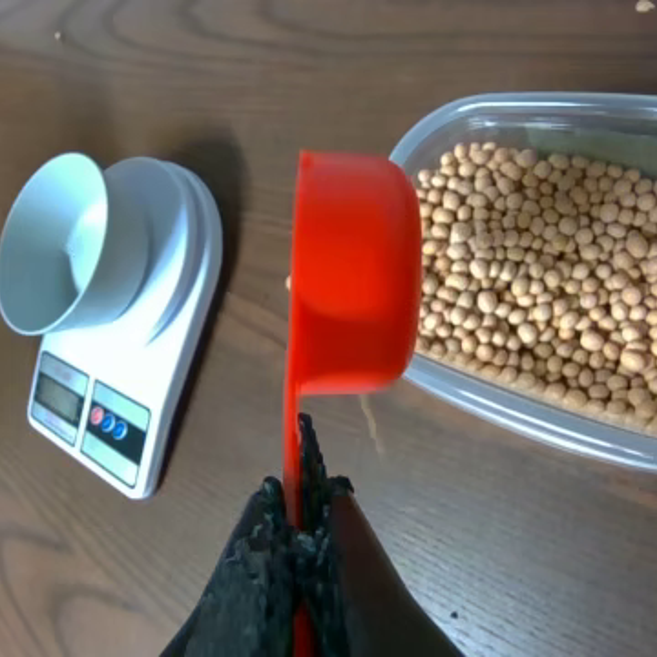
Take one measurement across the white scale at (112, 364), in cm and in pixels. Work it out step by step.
Actual span ~ 21.7 cm
Edge pixels: (84, 464), (172, 165)
Apparent span = sqrt((172 - 84)**2 + (464 - 165)**2) = 312 px
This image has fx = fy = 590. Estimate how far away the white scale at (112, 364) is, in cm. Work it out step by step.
Depth = focal length * actual span / apparent span = 590 * 21.7 / 312 = 41.0 cm
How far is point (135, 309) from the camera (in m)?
0.382
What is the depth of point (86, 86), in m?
0.549
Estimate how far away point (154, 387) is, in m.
0.381
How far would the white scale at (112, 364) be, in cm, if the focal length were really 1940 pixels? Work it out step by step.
Depth = focal length * actual span / apparent span = 1940 * 21.7 / 312 = 134.9 cm
